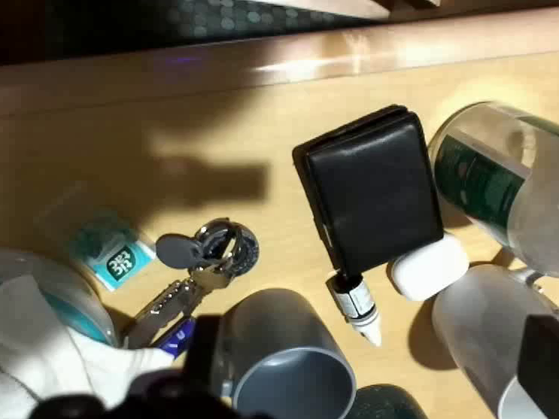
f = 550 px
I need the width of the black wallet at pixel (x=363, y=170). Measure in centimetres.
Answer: Somewhere near 8.8 centimetres.
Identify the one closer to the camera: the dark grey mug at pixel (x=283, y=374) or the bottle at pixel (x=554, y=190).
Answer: I'd say the bottle.
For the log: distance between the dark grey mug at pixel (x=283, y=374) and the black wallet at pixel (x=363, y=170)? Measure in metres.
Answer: Just about 0.177 metres.
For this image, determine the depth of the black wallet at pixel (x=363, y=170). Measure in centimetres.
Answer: About 37.9 centimetres.
